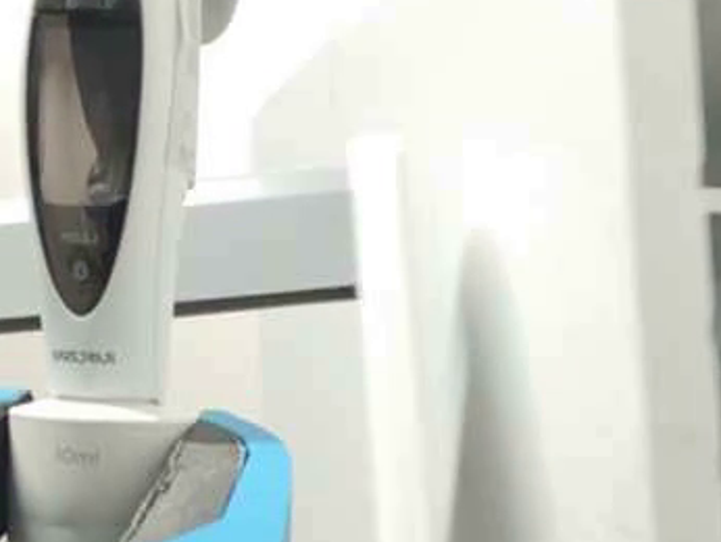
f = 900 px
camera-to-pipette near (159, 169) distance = 121 mm.
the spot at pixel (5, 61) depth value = 1084 mm.
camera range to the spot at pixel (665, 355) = 292 mm.
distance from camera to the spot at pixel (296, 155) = 541 mm.
